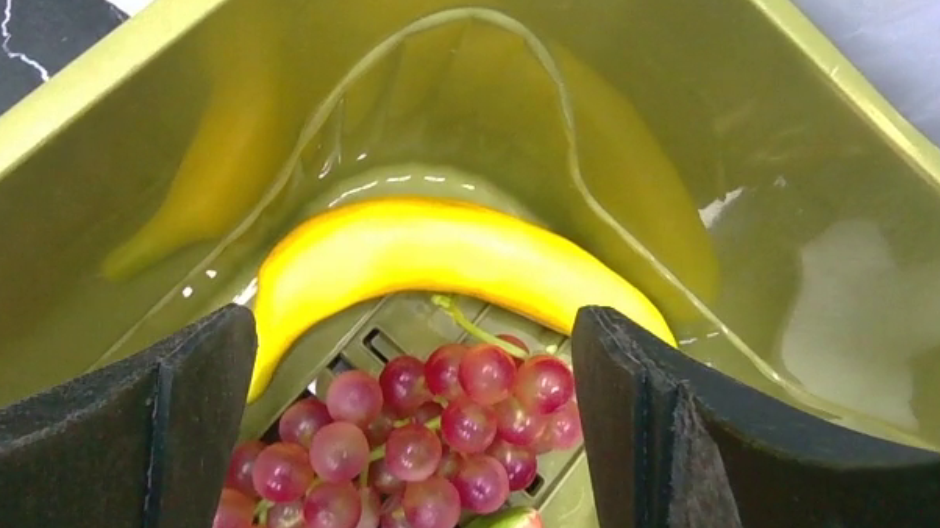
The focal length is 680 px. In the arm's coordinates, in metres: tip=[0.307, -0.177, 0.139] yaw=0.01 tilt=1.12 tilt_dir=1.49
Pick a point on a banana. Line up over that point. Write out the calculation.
Banana: at (386, 246)
Going straight down, the gripper lands at: (367, 354)
Offset right in the image ≈ 0.002 m
Offset up in the image ≈ 0.033 m
Image right, in the arm's axes = (cos(yaw), sin(yaw)) = (cos(0.01), sin(0.01)) = (1.000, 0.010)
Image up, in the arm's axes = (-sin(yaw), cos(yaw)) = (-0.010, 1.000)
Move = offset right · image right + offset up · image up = 0.002 · (1.000, 0.010) + 0.033 · (-0.010, 1.000) = (0.002, 0.033) m
New position = tip + move = (0.307, -0.177) + (0.002, 0.033) = (0.309, -0.144) m
Distance to move = √(0.002² + 0.033²) = 0.033 m
Lined up already (within 0.02 m)? 0.033 ≥ 0.02, so no
